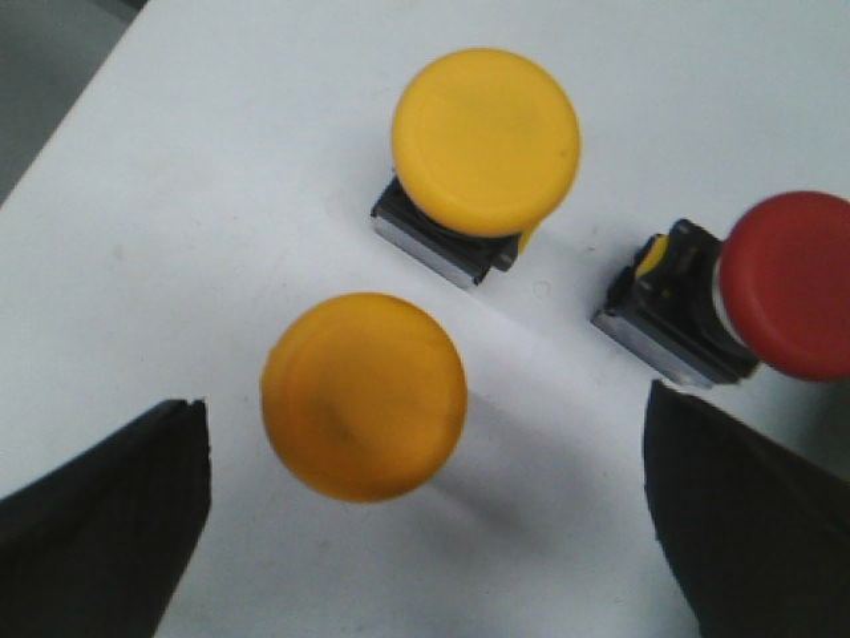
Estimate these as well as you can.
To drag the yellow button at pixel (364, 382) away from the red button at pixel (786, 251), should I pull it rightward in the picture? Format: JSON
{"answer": "no"}
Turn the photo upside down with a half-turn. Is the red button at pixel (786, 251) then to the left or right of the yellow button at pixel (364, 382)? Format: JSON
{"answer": "left"}
